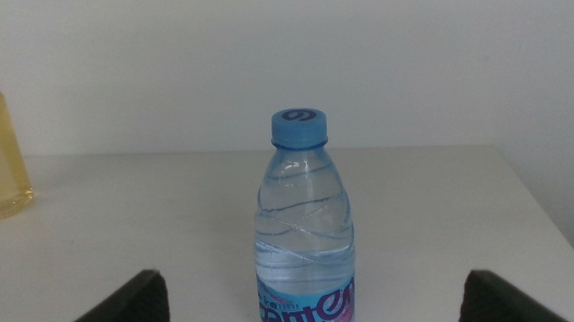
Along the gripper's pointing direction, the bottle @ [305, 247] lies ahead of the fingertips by 0.145 metres.
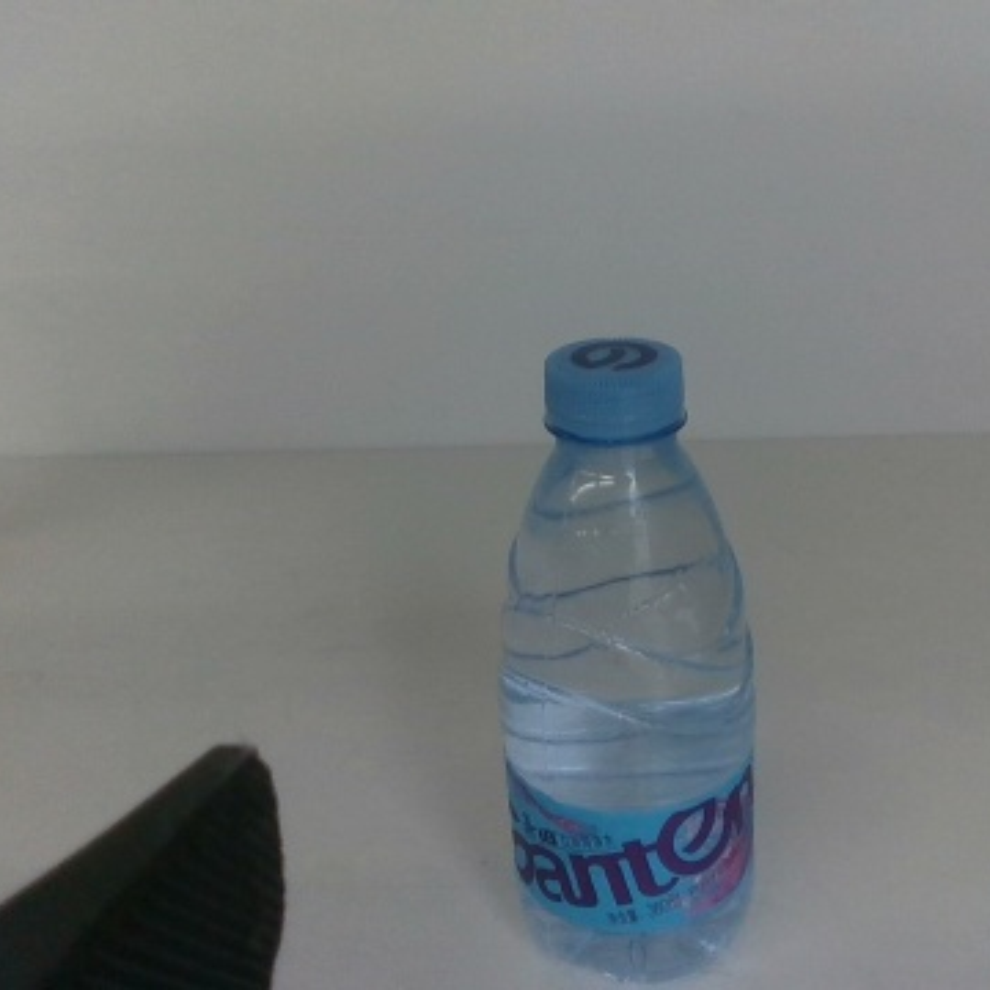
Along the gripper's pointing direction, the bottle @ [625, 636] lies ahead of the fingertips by 0.145 metres.
